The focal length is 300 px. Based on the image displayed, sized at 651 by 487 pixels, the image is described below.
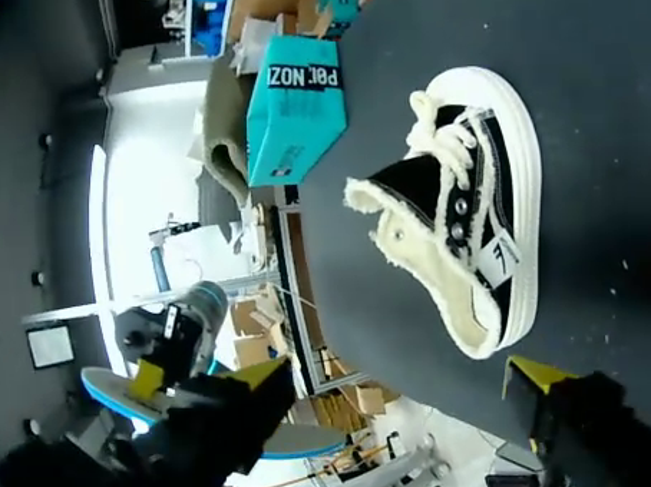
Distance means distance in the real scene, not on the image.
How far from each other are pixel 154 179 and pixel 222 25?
6.144 feet

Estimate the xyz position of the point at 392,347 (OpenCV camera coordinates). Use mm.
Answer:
(105, 172, 466)

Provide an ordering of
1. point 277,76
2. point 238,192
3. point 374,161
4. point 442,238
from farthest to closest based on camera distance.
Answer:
1. point 238,192
2. point 277,76
3. point 374,161
4. point 442,238

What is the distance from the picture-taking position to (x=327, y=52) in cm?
52.8

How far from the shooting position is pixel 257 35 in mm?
1639

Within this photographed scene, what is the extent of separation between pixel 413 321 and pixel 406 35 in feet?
1.325

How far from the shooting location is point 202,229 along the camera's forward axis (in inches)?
126.56

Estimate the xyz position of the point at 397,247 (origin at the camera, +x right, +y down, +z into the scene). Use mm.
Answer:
(62, 3, 254)

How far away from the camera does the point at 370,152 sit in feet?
1.497

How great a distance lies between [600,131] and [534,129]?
6.0cm

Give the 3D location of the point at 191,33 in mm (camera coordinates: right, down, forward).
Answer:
(-1714, -2340, 2595)

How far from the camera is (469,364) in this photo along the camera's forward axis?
29.8 centimetres

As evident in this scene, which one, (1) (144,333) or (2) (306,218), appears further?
(2) (306,218)

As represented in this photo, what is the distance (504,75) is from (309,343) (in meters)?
1.423

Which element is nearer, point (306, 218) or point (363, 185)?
point (363, 185)

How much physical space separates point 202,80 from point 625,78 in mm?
4161

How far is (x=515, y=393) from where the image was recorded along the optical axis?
0.075 meters

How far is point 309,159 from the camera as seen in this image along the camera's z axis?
0.671m

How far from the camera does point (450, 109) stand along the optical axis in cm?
21.5

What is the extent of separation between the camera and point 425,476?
1.531 meters

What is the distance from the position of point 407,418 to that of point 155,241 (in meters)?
2.130

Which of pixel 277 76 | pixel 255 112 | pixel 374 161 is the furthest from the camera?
pixel 255 112

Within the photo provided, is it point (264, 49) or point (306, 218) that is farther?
point (264, 49)
